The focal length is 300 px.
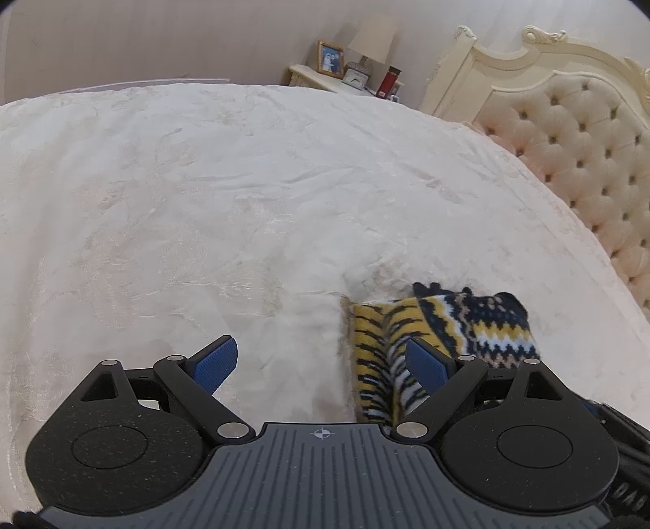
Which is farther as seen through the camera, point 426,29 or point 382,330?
point 426,29

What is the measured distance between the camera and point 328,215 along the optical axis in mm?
317

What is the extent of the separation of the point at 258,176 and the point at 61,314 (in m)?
0.23

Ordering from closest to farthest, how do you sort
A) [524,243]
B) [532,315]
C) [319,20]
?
[532,315] < [524,243] < [319,20]

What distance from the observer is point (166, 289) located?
0.20 meters

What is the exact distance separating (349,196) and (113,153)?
274 mm

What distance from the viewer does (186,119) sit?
33.1 cm

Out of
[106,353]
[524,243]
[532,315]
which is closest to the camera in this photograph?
[106,353]

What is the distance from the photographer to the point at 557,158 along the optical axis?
2.825ft

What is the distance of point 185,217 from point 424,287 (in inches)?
9.55

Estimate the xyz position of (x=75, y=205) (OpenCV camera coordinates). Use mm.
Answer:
(-210, -59, 196)

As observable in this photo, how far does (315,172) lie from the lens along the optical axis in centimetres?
36.1

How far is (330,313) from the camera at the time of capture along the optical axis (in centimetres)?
24.3

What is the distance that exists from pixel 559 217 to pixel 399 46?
44.25 inches

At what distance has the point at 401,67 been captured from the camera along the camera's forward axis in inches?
48.09

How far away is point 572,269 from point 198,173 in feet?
2.77

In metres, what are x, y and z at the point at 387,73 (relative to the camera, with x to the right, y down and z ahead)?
(0.308, -0.913, 1.155)

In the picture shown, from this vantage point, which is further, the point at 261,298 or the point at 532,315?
the point at 532,315

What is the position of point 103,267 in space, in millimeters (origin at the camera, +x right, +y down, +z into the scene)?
(-158, -5, 182)

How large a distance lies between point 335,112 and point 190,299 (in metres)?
0.48

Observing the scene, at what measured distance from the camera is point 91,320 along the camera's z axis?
0.520 ft

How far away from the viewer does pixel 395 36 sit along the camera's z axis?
116.3 cm

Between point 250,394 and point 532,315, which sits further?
point 532,315
